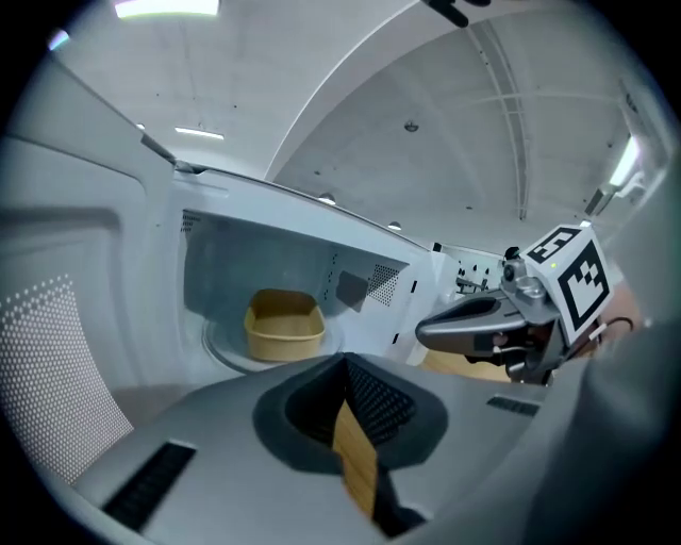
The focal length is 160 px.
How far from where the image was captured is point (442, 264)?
0.784 feet

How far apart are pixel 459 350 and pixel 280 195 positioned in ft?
0.668

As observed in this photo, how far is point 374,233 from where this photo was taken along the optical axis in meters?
0.180

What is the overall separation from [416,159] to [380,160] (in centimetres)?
88.1

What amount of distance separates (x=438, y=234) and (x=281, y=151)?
574.0 cm

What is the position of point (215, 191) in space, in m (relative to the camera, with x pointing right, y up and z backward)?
(-0.090, 0.059, -0.091)

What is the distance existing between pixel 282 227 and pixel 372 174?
16.265ft

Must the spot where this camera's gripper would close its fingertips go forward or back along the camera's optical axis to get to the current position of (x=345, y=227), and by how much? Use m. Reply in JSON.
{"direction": "forward", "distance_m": 0.048}

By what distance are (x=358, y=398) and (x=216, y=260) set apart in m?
0.359

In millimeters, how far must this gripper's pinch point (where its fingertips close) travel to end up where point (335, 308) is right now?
290

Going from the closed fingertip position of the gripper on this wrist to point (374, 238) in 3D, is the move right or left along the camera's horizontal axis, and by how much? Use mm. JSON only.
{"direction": "right", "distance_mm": 31}

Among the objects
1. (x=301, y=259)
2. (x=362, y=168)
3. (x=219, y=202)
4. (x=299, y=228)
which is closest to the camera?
(x=219, y=202)

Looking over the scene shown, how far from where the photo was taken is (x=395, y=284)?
0.866ft

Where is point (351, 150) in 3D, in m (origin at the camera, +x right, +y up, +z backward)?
(0.269, 2.934, -3.300)

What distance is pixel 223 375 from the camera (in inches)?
5.65

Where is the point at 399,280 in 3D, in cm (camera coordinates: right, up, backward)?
(9.8, -1.3, -25.8)

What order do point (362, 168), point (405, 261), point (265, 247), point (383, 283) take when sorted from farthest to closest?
point (362, 168), point (265, 247), point (383, 283), point (405, 261)

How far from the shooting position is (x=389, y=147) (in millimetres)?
2853

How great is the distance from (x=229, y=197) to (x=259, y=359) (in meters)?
0.195

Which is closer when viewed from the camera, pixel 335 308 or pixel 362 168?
pixel 335 308

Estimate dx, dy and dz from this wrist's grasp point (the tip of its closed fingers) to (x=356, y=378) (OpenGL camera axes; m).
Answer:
(0.002, -0.010, 0.025)

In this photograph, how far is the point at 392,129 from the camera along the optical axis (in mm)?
2333

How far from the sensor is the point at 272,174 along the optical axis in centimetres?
282.2

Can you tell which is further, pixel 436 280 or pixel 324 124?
pixel 324 124

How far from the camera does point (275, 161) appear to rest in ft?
7.354

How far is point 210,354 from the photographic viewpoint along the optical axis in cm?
16.0

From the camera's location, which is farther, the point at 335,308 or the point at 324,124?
the point at 324,124
